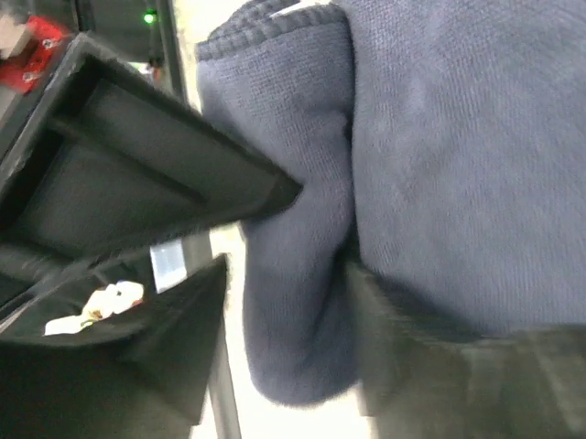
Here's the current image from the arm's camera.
How much distance separates the camera from the spot at pixel (175, 119) (centimetres)? Just the number.
11.4
Can you measure the spot at pixel (367, 266) to the spot at pixel (277, 116) (centimetres)? Just the number.
5.9
Depth to the spot at pixel (367, 266), please. Use centimetres. Just the number.
12.6
Work out how far the spot at pixel (357, 225) is from the camera's viewpoint. Use centimetres. Just the number.
13.0
